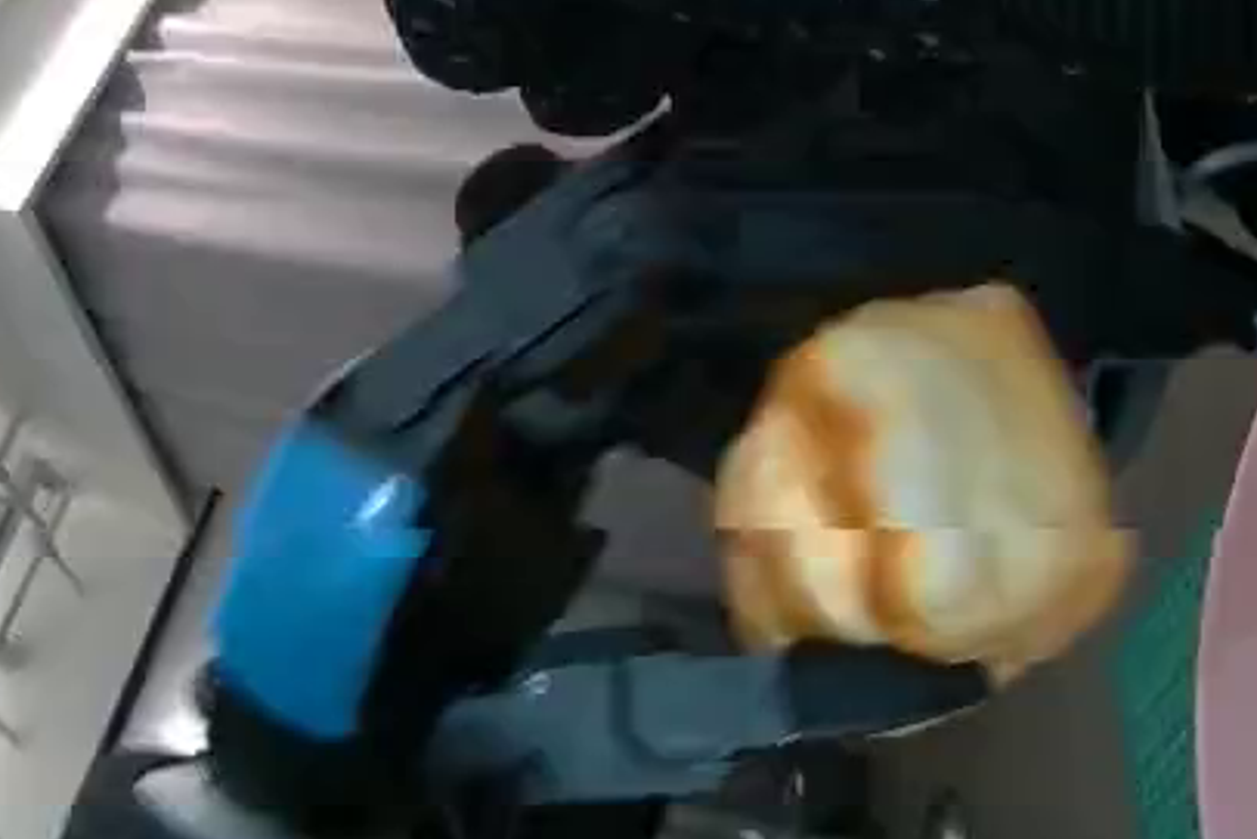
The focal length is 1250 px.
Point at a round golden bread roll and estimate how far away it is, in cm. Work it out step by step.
Pixel: (911, 484)
Opposite edges: (887, 300), (942, 662)
Size in the image = sqrt((942 - 887)^2 + (662 - 300)^2) = 366 px
Actual size ≈ 4.6 cm
Distance = focal length * actual size / size in the image = 1250 * 4.6 / 366 = 15.7 cm
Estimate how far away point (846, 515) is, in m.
0.153
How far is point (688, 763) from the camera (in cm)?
18.8
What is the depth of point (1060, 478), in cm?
15.1
